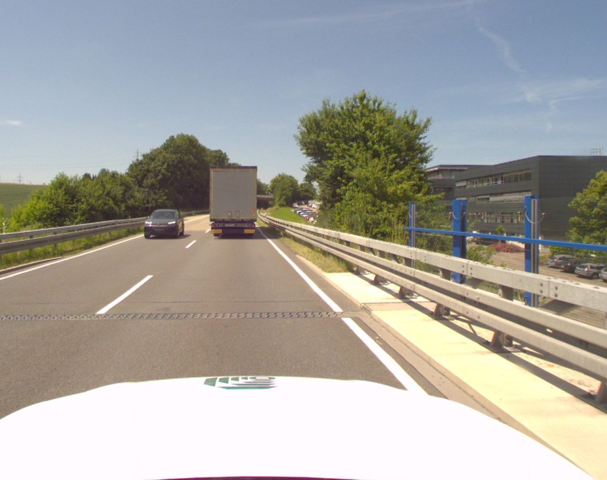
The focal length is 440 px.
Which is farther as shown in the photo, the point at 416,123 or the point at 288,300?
the point at 416,123

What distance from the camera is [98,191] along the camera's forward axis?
4993 centimetres

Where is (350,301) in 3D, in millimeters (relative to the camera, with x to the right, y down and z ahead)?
(691, 956, 7278)

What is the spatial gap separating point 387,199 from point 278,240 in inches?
246

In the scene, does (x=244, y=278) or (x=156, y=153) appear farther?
(x=156, y=153)

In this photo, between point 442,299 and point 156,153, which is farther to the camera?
point 156,153

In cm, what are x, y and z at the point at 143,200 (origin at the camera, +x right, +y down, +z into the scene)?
(-2494, -595, 6497)

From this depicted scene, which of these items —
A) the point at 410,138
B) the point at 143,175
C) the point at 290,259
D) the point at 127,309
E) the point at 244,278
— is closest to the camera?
the point at 127,309

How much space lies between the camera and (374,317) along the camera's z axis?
249 inches

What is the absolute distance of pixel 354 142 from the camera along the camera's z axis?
96.1 ft

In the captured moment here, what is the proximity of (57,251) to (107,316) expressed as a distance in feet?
35.5

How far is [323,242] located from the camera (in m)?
13.3

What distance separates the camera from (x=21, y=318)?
5.78 m

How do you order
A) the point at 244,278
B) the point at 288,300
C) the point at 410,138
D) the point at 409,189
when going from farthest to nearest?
the point at 410,138
the point at 409,189
the point at 244,278
the point at 288,300

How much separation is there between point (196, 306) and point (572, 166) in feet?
247

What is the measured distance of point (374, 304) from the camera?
6879 millimetres

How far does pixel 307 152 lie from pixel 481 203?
205 ft

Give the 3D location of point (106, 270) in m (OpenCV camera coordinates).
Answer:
(-5.19, 0.81, 10.94)

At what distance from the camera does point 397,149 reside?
27856 millimetres

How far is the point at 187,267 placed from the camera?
38.3ft

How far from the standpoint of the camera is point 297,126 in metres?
30.9

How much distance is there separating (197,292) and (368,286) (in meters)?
3.13

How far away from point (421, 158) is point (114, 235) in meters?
18.9
